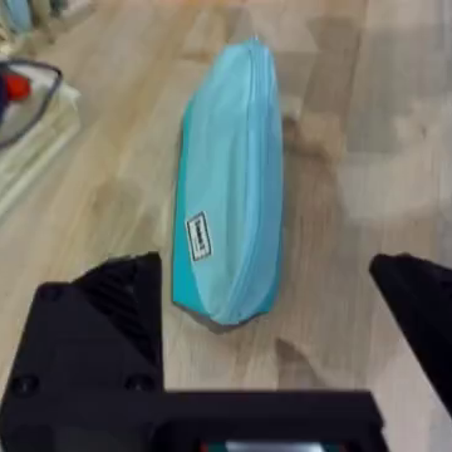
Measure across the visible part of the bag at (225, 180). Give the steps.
Actual size ≈ 8.2 cm
Edges: (178, 179), (281, 183)
Size in pixels = sqrt((281 - 178)^2 + (183 - 179)^2) = 103 px
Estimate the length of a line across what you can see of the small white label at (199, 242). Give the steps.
Actual size ≈ 3.1 cm
Edges: (194, 216), (203, 258)
Size in pixels = sqrt((203 - 194)^2 + (258 - 216)^2) = 43 px
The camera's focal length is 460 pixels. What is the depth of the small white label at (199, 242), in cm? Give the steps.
Distance = focal length * actual size / size in pixels = 460 * 3.1 / 43 = 33.2 cm
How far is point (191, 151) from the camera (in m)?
0.357
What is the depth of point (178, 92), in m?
0.456
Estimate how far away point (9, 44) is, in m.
0.455
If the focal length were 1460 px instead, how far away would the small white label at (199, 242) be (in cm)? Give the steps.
Distance = focal length * actual size / size in pixels = 1460 * 3.1 / 43 = 105.3 cm
